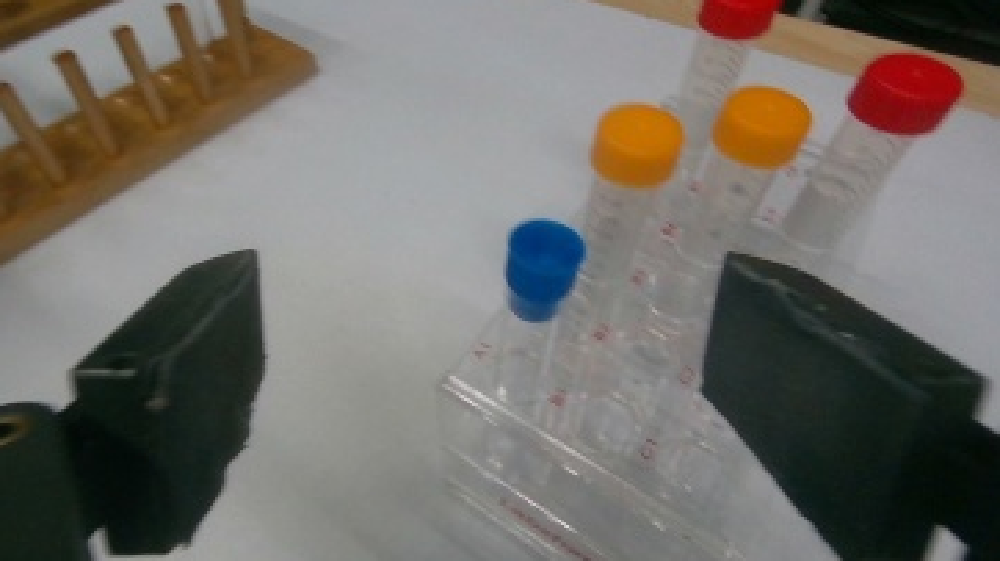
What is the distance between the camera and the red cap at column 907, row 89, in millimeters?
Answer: 142 millimeters, roughly.
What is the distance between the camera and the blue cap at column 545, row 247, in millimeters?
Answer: 127 millimeters, roughly.
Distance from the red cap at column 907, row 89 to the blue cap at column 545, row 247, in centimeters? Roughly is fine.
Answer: Estimated: 10 centimeters.
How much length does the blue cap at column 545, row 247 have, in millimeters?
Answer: I'd guess 23 millimeters.
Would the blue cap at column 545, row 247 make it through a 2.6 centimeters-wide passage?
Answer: Yes
